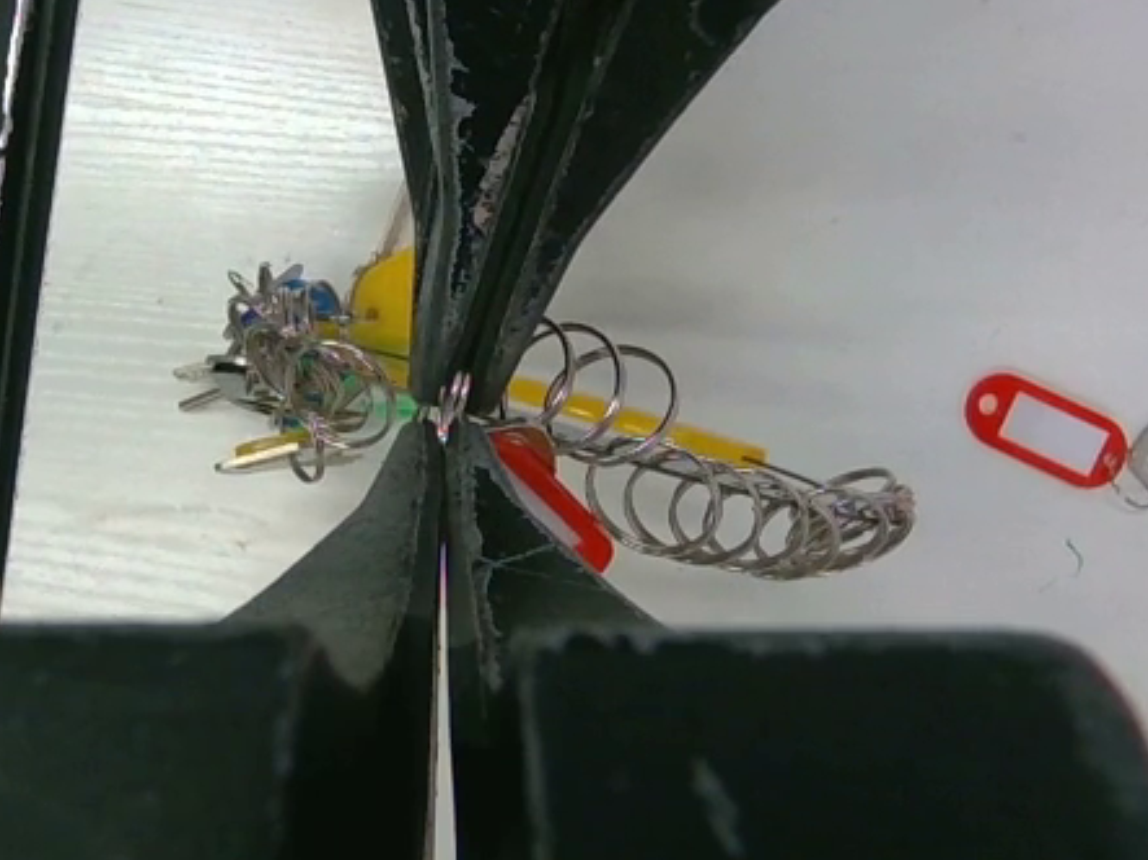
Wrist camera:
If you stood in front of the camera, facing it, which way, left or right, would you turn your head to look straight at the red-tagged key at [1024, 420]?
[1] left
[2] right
1
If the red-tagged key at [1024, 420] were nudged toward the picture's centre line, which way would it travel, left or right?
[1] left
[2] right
1
